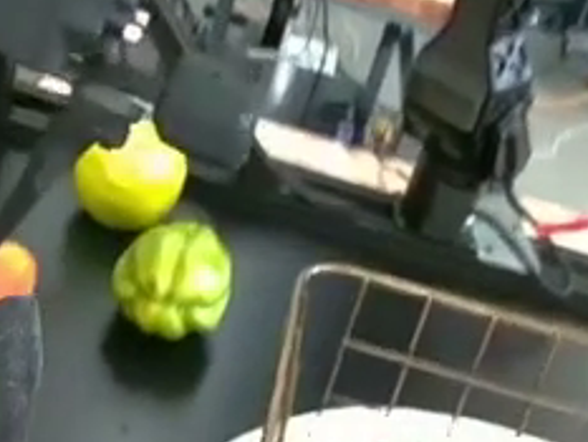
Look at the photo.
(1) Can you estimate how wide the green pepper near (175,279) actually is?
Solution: About 2.6 in across.
